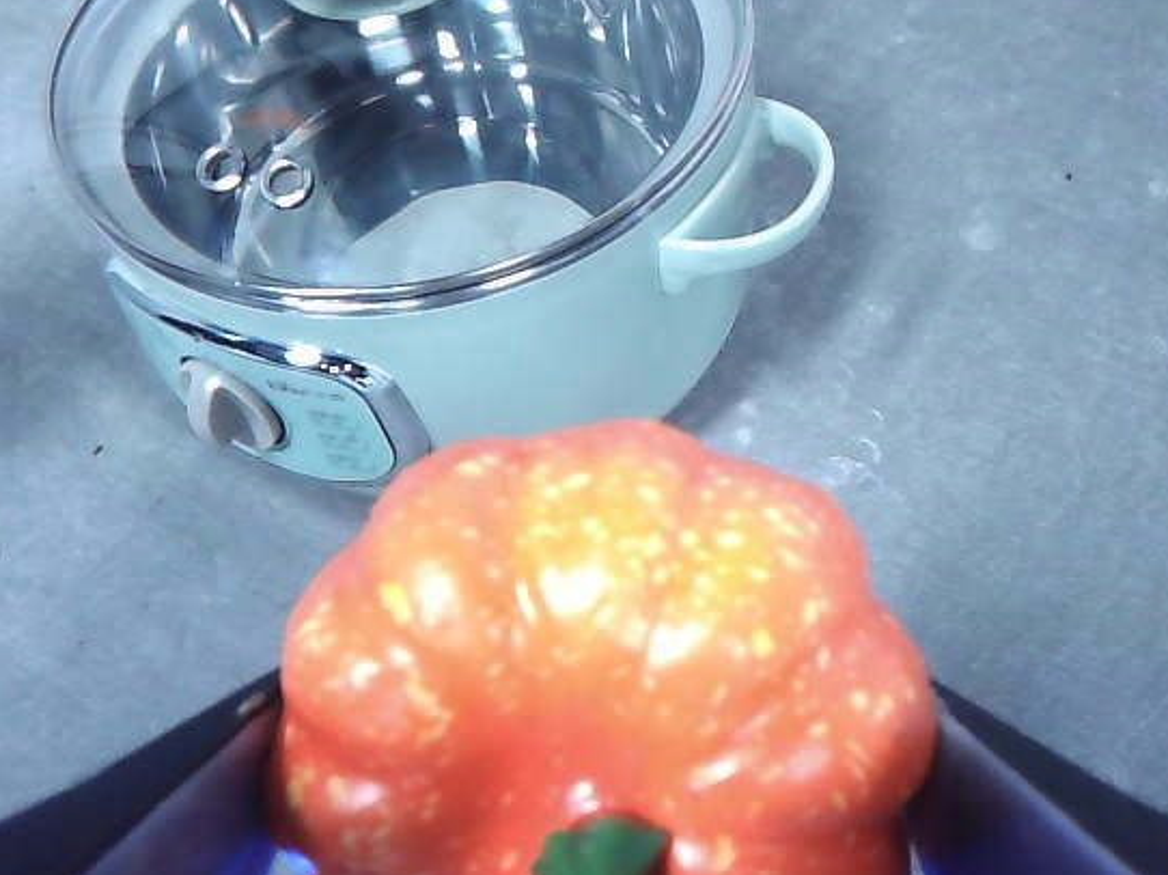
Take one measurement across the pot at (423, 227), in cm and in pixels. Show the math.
True size: about 21.6 cm
Edges: (108, 238), (802, 238)
Apparent size = 802 - 108 = 694 px
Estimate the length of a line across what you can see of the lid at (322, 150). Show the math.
True size: about 21.5 cm
Edges: (59, 150), (705, 150)
Apparent size = 705 - 59 = 646 px
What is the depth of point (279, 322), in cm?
29.0
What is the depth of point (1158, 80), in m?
0.493
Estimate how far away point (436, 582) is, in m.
0.095
